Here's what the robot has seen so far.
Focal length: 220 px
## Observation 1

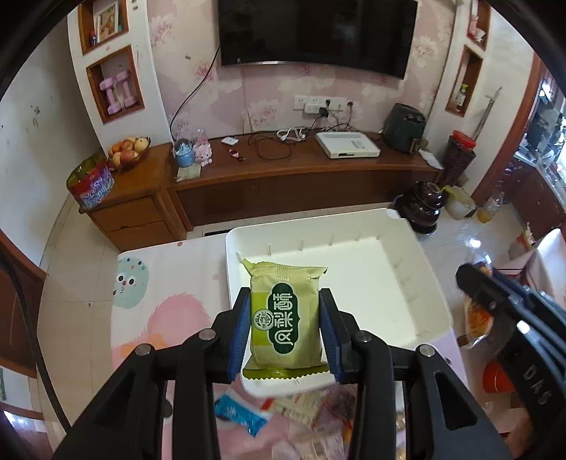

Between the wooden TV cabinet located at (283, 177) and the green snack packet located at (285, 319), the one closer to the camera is the green snack packet.
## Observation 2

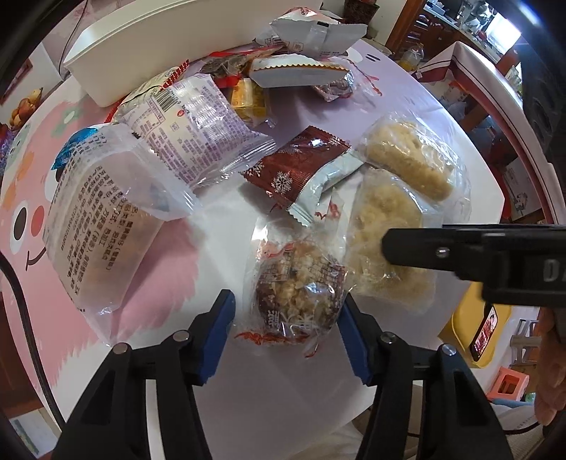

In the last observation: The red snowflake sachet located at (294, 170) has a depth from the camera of 119 mm.
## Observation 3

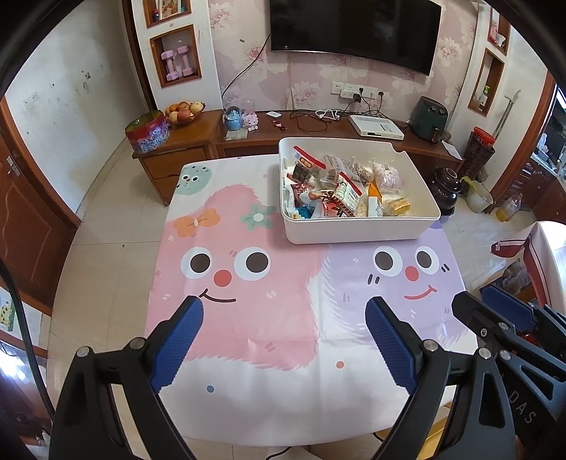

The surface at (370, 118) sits 1186 mm from the camera.
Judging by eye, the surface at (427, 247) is 392 mm from the camera.
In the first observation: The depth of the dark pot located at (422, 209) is 1075 mm.
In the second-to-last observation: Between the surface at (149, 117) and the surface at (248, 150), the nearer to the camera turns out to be the surface at (149, 117).
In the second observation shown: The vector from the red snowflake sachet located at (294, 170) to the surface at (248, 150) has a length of 40 mm.
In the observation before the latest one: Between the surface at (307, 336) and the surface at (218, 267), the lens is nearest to the surface at (307, 336).
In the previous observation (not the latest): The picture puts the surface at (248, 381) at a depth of 107 mm.
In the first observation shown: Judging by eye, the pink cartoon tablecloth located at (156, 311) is 324 mm from the camera.
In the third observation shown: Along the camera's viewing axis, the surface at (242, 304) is 345 mm out.
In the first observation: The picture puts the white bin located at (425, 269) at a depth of 296 mm.
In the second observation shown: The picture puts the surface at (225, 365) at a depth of 108 mm.
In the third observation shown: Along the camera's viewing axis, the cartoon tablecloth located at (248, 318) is 332 mm out.
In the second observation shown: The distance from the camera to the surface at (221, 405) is 101 mm.
